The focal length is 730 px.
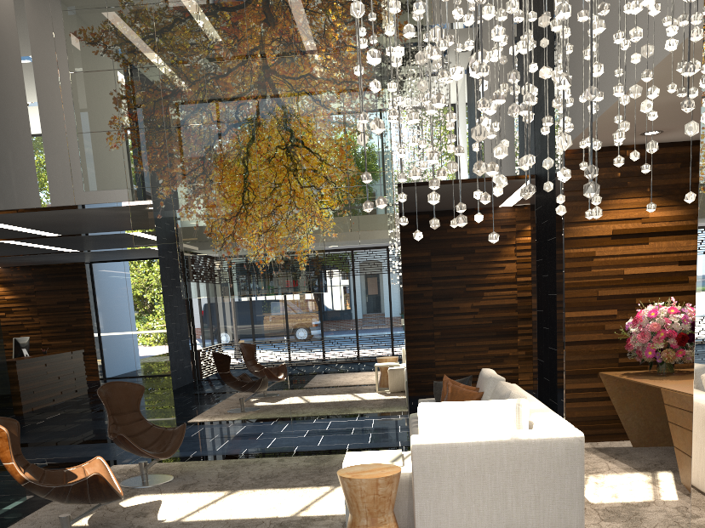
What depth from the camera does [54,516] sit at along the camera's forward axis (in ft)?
18.0

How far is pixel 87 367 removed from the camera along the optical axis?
17.8 m

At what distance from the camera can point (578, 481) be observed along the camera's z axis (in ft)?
13.8

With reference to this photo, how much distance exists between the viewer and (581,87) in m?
6.51

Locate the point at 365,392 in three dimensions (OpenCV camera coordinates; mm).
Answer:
(154, 1496, 8596)

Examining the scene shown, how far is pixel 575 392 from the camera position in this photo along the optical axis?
7.11 m

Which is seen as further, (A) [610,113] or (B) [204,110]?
(B) [204,110]

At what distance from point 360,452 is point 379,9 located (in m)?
4.63

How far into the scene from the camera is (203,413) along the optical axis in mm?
8704

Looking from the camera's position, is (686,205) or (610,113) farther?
(686,205)

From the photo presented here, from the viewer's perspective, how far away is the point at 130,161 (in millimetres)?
7933

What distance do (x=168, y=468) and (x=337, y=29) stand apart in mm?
4595

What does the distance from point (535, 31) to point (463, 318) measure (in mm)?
4339

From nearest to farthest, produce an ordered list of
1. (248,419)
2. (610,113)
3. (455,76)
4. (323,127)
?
1. (455,76)
2. (610,113)
3. (323,127)
4. (248,419)

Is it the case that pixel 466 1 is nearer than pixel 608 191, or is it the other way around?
pixel 608 191

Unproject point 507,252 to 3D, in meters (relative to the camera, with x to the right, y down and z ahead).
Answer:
(2.36, -0.16, 11.49)

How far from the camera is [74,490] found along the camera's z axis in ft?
15.1

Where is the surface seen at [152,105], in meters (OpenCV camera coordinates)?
(-1.99, -1.52, 7.94)

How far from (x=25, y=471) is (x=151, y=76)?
446 cm

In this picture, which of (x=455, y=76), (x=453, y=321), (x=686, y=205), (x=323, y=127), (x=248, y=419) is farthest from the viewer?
(x=453, y=321)

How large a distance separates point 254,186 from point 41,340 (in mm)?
12212

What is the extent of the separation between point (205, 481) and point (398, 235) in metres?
3.69

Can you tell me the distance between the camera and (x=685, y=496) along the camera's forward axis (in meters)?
5.02
